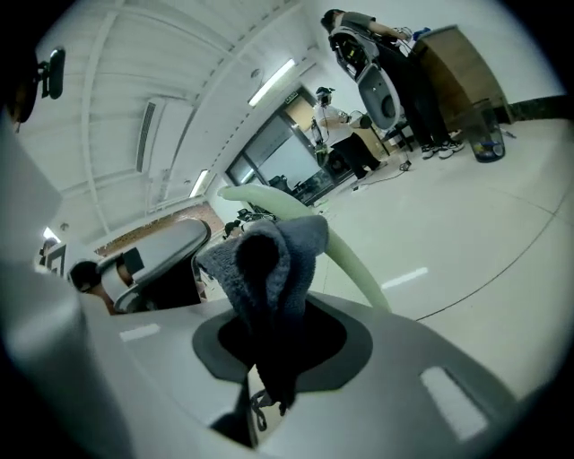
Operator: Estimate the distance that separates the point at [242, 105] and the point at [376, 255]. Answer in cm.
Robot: 377.3 cm
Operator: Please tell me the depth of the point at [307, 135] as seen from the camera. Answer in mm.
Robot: 2958 mm
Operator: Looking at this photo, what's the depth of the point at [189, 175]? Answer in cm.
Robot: 324.3 cm
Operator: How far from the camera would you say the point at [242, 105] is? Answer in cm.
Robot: 244.5 cm
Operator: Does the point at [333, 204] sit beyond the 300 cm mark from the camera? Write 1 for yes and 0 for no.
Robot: 0
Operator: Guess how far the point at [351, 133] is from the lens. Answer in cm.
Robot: 153.2 cm
